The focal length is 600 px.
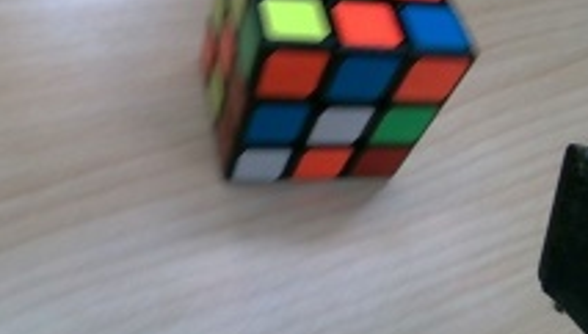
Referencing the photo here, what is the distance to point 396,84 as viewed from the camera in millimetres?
161

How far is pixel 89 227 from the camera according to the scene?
0.160m

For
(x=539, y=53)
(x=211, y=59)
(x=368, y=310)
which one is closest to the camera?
(x=368, y=310)

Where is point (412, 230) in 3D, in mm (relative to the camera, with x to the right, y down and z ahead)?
(35, 19, 192)

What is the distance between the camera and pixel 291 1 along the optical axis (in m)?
0.150

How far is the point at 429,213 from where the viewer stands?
0.650ft

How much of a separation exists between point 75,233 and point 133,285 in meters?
0.022

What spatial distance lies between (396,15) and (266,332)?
88mm

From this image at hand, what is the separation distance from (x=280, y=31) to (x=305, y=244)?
0.214ft

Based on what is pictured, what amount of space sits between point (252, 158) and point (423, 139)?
0.070 metres

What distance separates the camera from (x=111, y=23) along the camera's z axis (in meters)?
0.209

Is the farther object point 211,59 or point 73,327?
point 211,59

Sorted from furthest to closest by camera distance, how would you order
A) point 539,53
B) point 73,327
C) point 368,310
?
point 539,53 > point 368,310 > point 73,327

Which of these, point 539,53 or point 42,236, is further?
point 539,53

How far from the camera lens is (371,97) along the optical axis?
163 millimetres

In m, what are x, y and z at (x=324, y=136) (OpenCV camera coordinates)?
(0.008, -0.009, 0.173)

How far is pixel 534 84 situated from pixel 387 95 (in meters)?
0.110

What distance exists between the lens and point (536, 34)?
27.0 cm

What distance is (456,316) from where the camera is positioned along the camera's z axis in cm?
17.9

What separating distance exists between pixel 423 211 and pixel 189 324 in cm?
8.4

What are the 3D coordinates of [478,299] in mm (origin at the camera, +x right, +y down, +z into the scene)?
(52, 38, 185)

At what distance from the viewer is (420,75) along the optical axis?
0.525ft

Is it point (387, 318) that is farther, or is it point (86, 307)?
point (387, 318)
